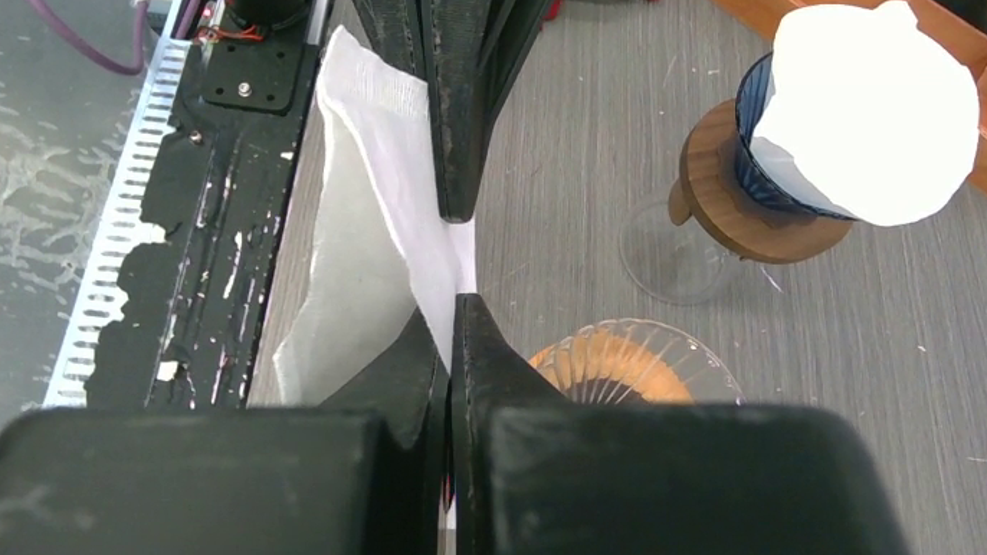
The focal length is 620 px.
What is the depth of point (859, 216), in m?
0.260
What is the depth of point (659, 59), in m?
0.540
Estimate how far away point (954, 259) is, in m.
0.497
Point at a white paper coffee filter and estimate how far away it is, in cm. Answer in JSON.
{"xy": [866, 130], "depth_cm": 26.6}
